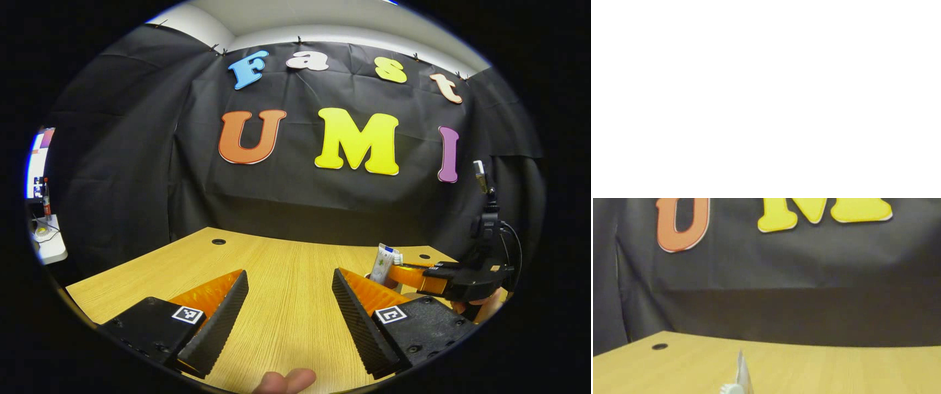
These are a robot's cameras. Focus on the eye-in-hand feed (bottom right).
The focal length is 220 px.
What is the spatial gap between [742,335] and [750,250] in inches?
11.22

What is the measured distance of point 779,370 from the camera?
1.429 ft

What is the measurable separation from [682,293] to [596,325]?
47.4 cm

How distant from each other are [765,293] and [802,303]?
0.340 feet

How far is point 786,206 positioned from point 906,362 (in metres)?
0.530

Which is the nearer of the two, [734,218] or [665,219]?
[734,218]

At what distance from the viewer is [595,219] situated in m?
0.705

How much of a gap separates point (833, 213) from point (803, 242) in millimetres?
120

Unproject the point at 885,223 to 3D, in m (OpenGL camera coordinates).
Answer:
(0.288, 0.199, -0.436)

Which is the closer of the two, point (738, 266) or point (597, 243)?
point (738, 266)

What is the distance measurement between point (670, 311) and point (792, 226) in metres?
0.542

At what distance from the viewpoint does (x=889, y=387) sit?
0.311m

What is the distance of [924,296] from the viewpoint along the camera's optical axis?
1.385 feet

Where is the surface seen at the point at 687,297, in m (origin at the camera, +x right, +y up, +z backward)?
(-0.266, -0.004, -0.687)

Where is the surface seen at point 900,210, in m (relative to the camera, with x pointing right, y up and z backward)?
(0.330, 0.239, -0.410)

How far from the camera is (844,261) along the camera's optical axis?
1.615ft

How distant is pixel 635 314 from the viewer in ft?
2.811

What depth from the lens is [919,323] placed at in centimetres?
43.8

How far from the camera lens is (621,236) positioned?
84.0 centimetres

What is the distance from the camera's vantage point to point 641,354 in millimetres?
568

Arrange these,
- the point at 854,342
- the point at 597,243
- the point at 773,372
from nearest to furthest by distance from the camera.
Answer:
the point at 773,372 → the point at 854,342 → the point at 597,243

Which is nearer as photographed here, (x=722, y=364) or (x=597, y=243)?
(x=722, y=364)

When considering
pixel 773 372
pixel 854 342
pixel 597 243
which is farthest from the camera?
pixel 597 243
